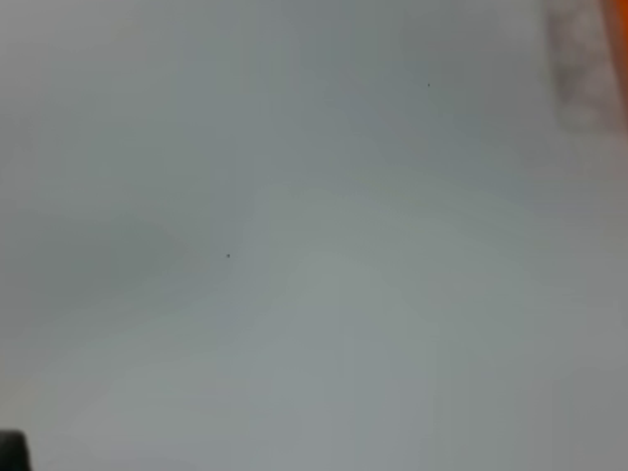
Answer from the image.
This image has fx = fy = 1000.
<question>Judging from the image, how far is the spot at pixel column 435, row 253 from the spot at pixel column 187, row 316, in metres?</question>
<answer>0.106 m</answer>
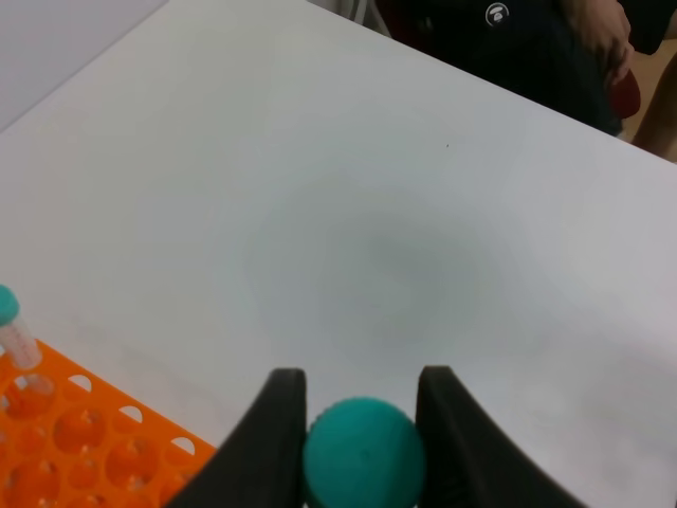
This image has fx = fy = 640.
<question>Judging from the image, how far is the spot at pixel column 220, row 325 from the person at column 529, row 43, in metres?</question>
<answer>0.730 m</answer>
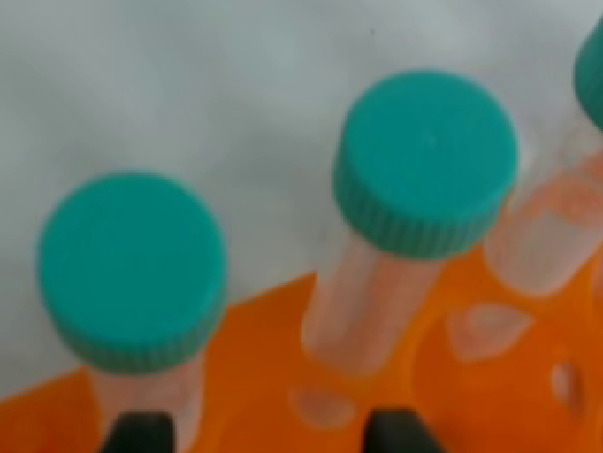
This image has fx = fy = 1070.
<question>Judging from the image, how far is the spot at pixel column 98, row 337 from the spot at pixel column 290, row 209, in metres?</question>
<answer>0.153 m</answer>
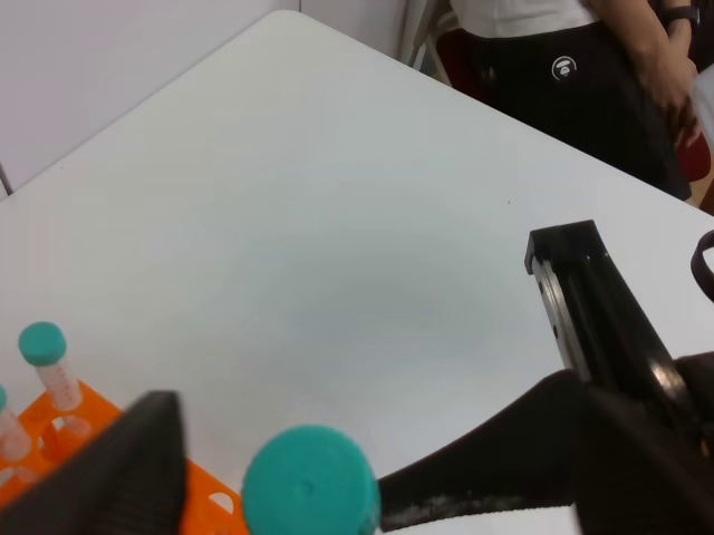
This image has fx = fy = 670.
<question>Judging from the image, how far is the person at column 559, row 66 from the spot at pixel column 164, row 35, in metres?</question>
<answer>0.620 m</answer>
